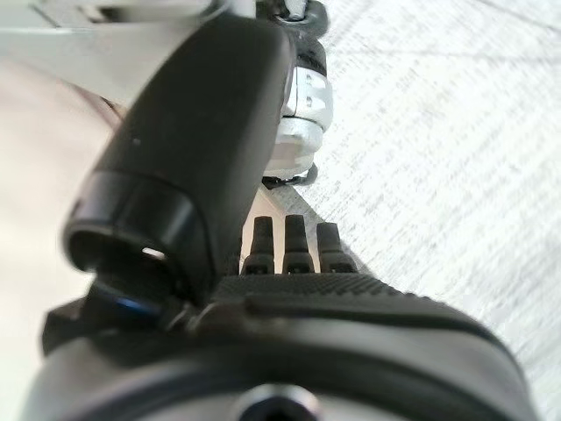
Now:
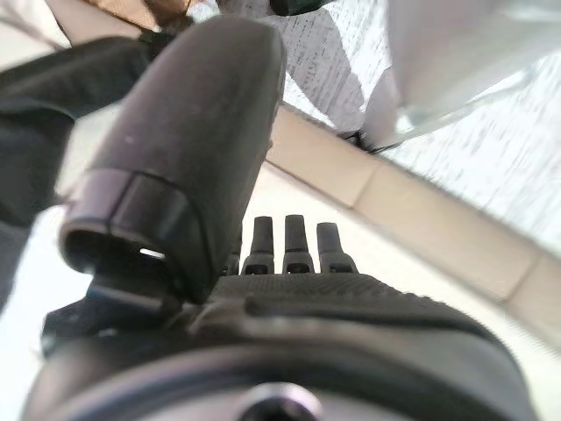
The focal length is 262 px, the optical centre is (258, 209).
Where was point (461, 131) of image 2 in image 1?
[363, 189]
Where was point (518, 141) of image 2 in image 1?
[408, 213]
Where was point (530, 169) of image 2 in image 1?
[412, 241]
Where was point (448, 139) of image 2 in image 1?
[351, 193]
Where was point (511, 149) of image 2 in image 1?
[400, 218]
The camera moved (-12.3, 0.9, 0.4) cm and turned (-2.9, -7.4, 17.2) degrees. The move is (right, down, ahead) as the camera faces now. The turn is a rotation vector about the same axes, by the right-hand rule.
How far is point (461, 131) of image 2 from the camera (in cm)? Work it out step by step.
Same point in image 1: (363, 189)
Lens distortion: small
Without the rotation = (363, 189) rotated by (2.9, 7.4, -17.2) degrees = (392, 136)
Parallax in x = 392 - 461 = -69 px
Pixels from centre = 392 - 258 = 134 px
Depth = (focal length × move right - pixels from centre × move ahead) / parallax = (262 × (-12.3) - 134 × 0.4) / (-69) = (-3222.6 - 53.6) / (-69) = -3276.2 / (-69) = 47.5 cm
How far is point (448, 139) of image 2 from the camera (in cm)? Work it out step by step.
Same point in image 1: (351, 193)
Lens distortion: small
Without the rotation = (351, 193) rotated by (2.9, 7.4, -17.2) degrees = (380, 145)
Parallax in x = 380 - 448 = -68 px
Pixels from centre = 380 - 258 = 122 px
Depth = (focal length × move right - pixels from centre × move ahead) / parallax = (262 × (-12.3) - 122 × 0.4) / (-68) = (-3222.6 - 48.8) / (-68) = -3271.4 / (-68) = 48.1 cm
